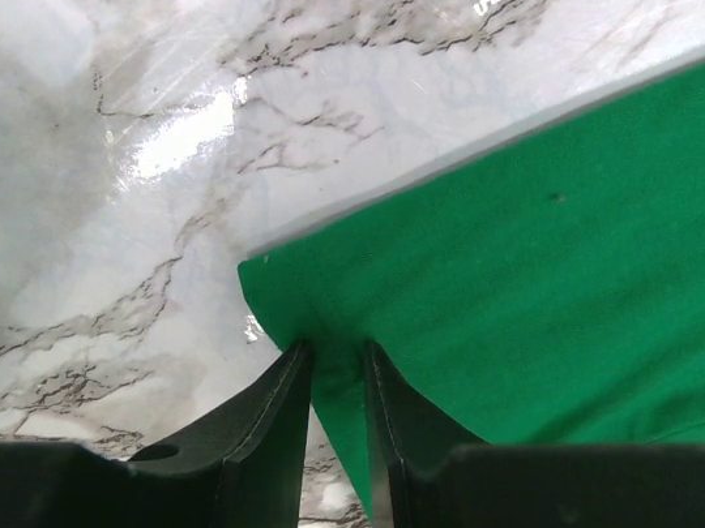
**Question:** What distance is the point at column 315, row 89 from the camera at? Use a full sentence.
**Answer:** The estimated depth of the point at column 315, row 89 from the camera is 4.8 inches.

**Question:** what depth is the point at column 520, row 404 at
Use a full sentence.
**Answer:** The depth of the point at column 520, row 404 is 6.2 inches.

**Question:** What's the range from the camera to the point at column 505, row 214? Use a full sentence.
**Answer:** The point at column 505, row 214 appears at a camera distance of 5.2 inches.

